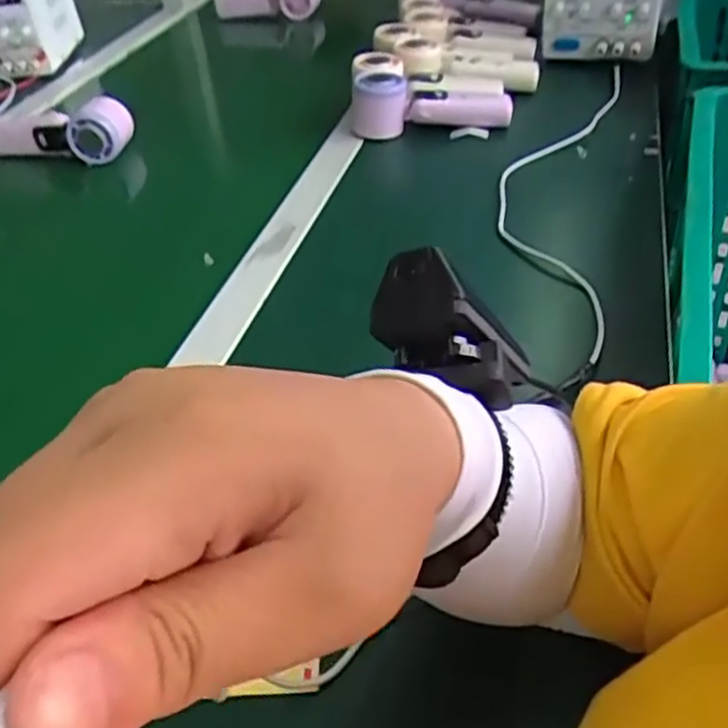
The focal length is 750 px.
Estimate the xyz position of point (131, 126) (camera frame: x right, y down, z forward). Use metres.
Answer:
(-0.258, -0.264, 0.827)

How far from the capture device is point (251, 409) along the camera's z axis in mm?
132

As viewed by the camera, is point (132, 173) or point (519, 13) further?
point (519, 13)

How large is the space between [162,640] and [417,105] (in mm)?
741

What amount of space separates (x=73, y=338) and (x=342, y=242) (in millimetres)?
452

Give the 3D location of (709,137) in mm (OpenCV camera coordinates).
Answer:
(320, -210, 691)

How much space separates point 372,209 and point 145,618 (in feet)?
2.079

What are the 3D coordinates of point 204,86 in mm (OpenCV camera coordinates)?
(-331, -578, 1552)

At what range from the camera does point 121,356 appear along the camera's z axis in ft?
3.325

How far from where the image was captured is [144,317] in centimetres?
97.5

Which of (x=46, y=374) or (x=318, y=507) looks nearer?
(x=318, y=507)

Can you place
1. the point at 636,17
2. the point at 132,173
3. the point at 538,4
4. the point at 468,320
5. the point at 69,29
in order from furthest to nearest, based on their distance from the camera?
the point at 69,29
the point at 538,4
the point at 132,173
the point at 636,17
the point at 468,320

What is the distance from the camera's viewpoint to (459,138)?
2.564 ft

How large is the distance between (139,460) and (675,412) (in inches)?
8.62

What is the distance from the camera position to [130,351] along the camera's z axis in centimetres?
100.5

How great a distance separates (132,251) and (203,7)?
706mm

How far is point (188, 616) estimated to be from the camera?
0.121 metres

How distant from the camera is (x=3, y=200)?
0.886 m

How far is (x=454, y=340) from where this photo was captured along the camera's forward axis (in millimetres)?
232

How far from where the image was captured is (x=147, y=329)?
981 mm

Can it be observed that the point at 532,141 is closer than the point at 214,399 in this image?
No

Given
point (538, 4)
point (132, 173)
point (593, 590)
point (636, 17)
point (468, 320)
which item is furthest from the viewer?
point (538, 4)

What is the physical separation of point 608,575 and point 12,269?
0.863 metres
